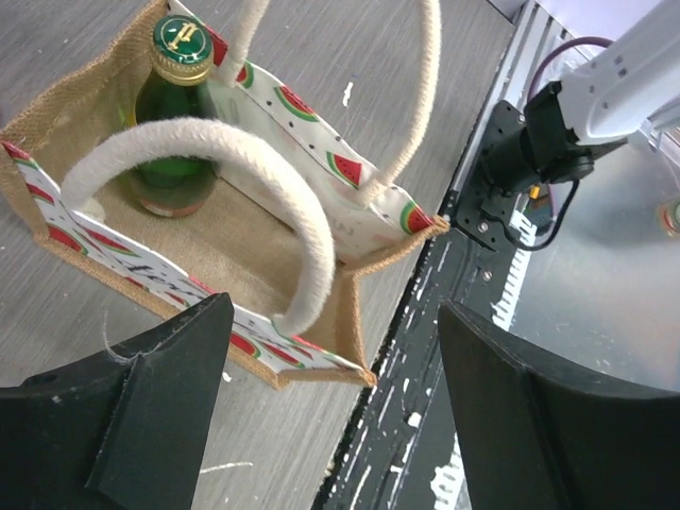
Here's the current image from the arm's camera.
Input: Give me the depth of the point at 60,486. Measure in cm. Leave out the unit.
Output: 6.3
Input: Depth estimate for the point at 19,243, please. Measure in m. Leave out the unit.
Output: 0.300
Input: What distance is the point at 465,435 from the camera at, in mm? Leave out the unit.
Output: 116
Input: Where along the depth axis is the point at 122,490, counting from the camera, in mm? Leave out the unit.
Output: 78
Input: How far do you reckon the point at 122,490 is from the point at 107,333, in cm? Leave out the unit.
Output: 26.9
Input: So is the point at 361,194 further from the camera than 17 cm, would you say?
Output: yes
